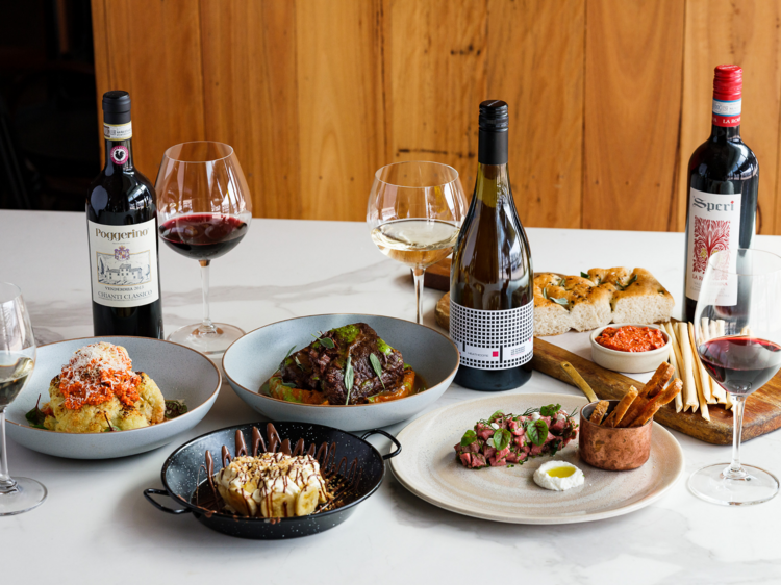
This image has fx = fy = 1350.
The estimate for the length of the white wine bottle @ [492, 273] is 0.30 m.
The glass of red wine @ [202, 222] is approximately 0.10 m in width.
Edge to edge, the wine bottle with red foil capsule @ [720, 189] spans 0.07 m.
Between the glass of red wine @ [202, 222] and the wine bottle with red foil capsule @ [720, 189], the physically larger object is the wine bottle with red foil capsule.
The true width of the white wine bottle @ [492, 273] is 0.09 m.
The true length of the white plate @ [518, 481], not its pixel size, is 0.25 m.
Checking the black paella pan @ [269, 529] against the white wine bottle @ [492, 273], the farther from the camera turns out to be the white wine bottle.
